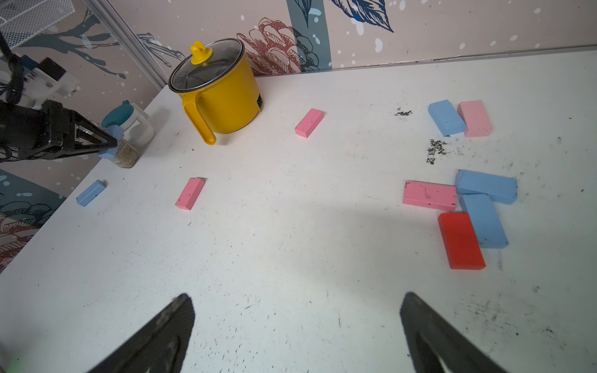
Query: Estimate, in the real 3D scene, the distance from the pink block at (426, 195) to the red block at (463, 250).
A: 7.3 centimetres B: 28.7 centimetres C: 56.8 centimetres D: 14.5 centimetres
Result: A
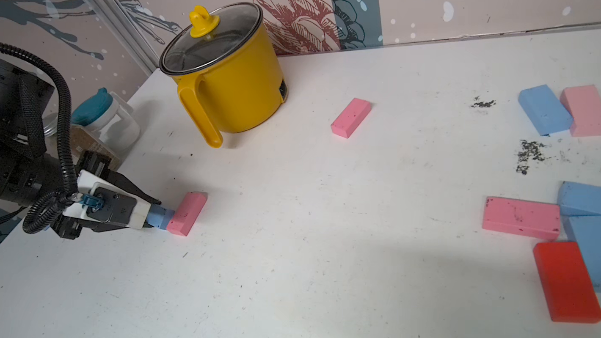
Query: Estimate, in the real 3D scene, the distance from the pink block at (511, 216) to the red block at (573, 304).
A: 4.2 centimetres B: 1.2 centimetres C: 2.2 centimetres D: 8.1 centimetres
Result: D
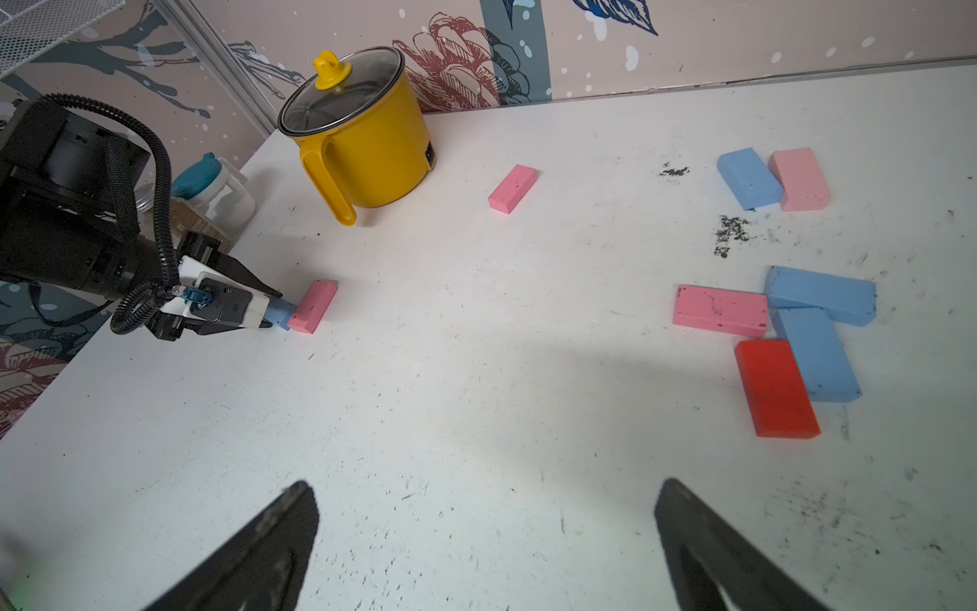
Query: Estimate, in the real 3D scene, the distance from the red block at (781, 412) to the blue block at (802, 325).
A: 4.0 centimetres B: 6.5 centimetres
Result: B
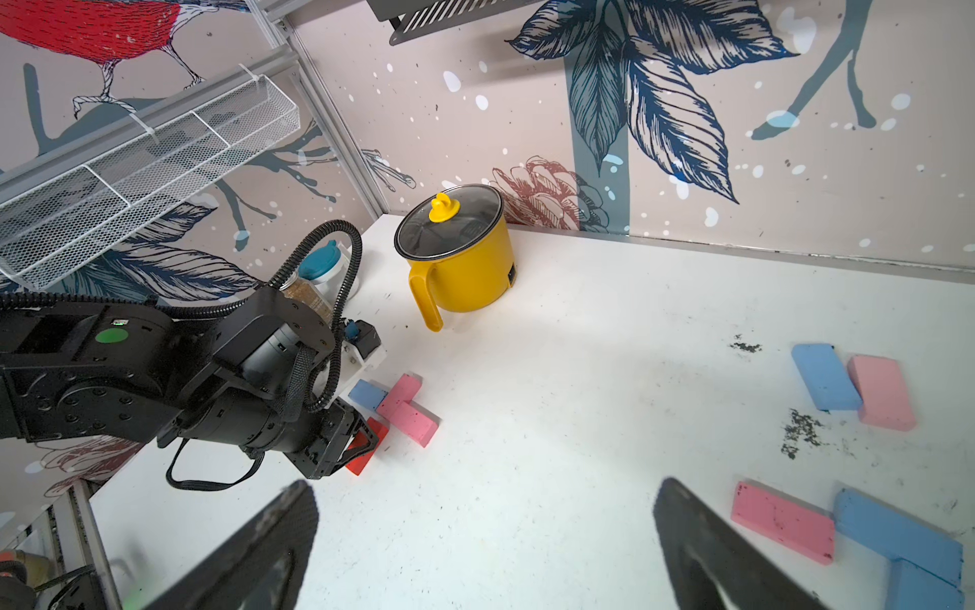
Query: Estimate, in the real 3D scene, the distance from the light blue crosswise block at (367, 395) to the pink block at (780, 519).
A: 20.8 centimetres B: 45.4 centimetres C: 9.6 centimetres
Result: B
